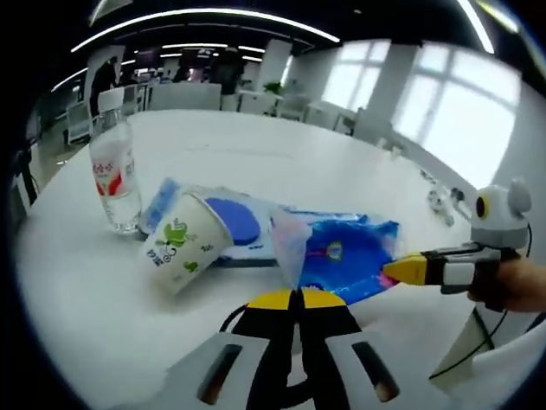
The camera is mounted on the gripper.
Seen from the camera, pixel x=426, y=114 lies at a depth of 154 centimetres.
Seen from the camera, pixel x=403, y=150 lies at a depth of 198 centimetres.
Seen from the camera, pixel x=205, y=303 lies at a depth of 16 centimetres.
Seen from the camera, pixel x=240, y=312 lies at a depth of 15 centimetres.
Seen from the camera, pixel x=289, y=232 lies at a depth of 14 centimetres.
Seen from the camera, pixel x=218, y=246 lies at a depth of 17 centimetres.
